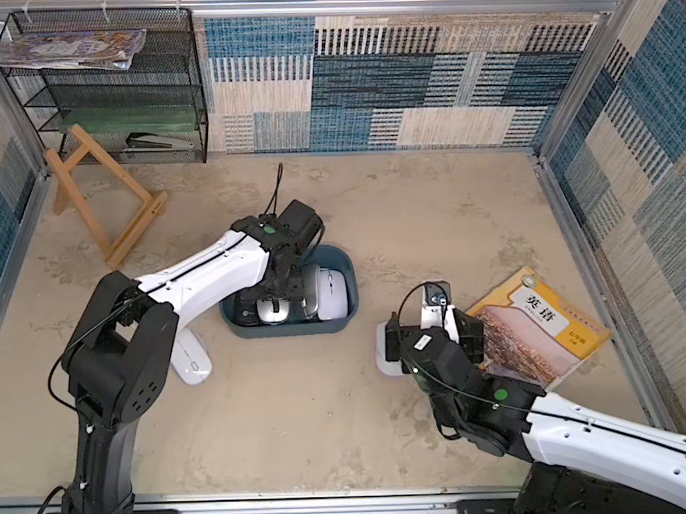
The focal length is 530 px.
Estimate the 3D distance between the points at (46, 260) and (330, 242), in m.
0.575
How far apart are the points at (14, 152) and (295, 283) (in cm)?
71.7
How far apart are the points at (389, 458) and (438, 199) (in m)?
0.564
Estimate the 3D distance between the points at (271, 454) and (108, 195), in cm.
65.2
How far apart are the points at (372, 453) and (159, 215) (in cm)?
59.4
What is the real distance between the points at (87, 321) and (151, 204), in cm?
56.4
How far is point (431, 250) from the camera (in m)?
1.041
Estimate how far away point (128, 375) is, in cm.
50.4
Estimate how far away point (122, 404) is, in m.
0.502
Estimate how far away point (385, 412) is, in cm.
86.1
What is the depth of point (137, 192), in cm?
106.2
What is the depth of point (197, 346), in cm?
90.9
